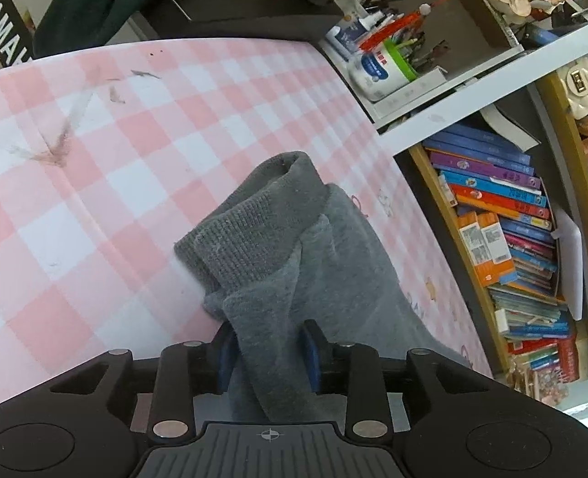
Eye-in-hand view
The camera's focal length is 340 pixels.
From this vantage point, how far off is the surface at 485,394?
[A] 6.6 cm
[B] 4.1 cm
A
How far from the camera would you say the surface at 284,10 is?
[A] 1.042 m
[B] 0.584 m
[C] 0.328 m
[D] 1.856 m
C
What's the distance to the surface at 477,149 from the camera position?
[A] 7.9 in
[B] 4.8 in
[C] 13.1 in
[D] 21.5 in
D
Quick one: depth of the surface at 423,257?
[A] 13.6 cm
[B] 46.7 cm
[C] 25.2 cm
B
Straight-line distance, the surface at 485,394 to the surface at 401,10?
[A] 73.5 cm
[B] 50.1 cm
A
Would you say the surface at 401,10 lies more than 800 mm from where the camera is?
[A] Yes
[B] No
B
